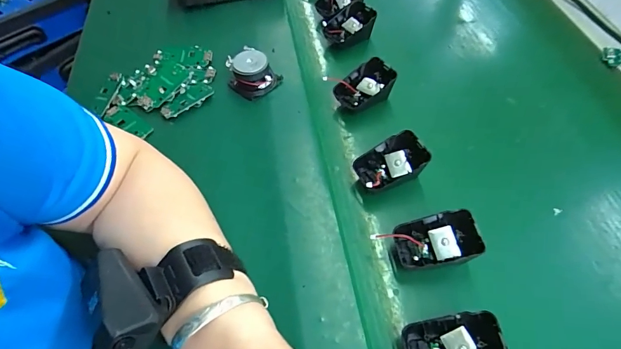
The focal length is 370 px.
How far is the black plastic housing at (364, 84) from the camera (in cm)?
44.3
